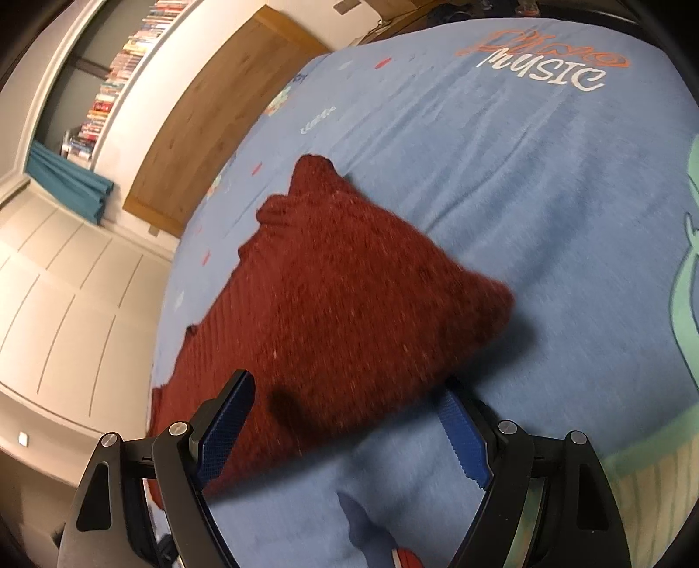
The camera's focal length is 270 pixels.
Depth comparison of the spot at pixel 259,75 and the spot at pixel 443,213: the farther is the spot at pixel 259,75.
As far as I can tell, the spot at pixel 154,258 is 61 in from the camera.
The spot at pixel 344,270 lies at a distance from the spot at pixel 443,213 of about 3 in.
From the spot at pixel 212,216 to the spot at pixel 154,258 it is 47 in.
